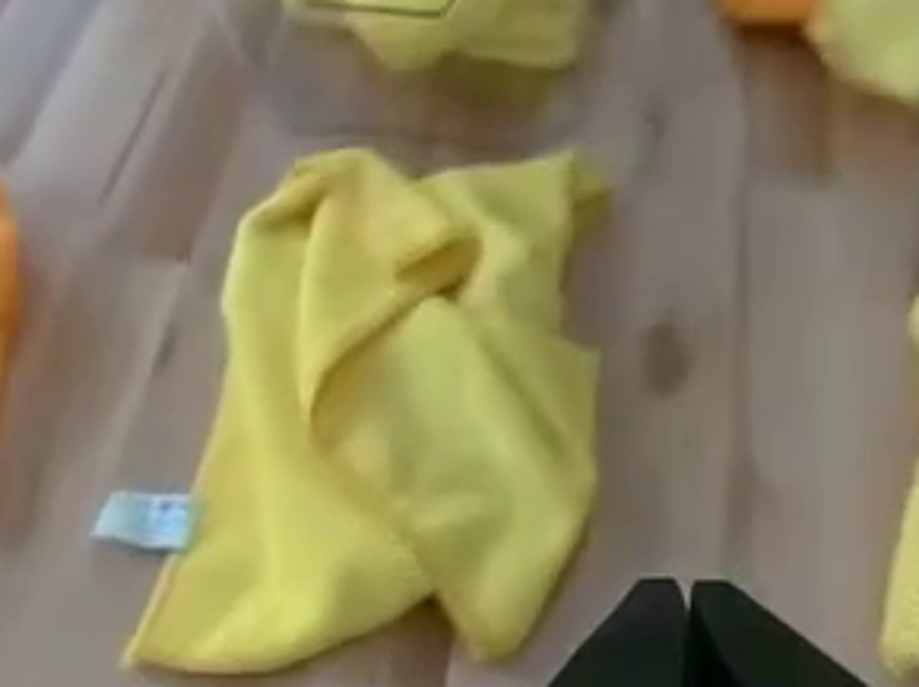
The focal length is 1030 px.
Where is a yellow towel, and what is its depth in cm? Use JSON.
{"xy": [391, 492], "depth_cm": 33.9}
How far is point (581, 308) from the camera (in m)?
0.415
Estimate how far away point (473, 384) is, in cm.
35.9
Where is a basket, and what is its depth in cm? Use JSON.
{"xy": [419, 33], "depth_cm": 44.4}
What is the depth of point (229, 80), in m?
0.475
